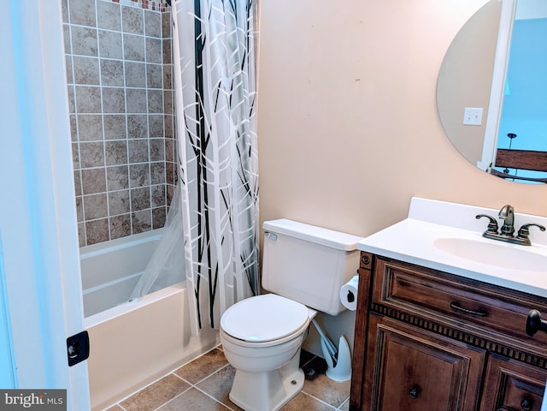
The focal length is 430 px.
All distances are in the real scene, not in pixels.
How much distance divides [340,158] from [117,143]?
1.43 meters

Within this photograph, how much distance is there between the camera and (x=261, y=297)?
219 centimetres

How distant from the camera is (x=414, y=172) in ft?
6.29

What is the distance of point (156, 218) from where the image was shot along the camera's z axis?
3.03 metres

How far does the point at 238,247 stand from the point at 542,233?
4.70 feet

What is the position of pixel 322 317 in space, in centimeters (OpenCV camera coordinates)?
(27, 61, 234)

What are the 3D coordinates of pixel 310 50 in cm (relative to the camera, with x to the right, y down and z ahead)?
(19, -77, 214)

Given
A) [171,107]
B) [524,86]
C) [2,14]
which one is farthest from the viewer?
[171,107]

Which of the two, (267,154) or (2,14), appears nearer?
(2,14)

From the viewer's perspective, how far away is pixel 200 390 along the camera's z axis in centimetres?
213

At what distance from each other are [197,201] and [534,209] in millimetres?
1484

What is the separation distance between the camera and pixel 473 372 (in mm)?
1412

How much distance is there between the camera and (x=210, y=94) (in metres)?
2.10

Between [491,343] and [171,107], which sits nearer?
[491,343]

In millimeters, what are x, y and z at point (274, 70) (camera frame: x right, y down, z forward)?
(7, -722, 2301)

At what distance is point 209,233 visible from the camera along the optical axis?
7.32 ft

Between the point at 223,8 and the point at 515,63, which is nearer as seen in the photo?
the point at 515,63

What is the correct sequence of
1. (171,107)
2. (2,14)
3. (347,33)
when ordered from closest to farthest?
(2,14), (347,33), (171,107)

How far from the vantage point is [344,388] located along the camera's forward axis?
85.4 inches

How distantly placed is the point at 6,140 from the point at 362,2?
1.79 m

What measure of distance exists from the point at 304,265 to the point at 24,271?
1.66 meters

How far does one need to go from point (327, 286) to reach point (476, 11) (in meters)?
1.33

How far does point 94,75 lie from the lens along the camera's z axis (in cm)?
252
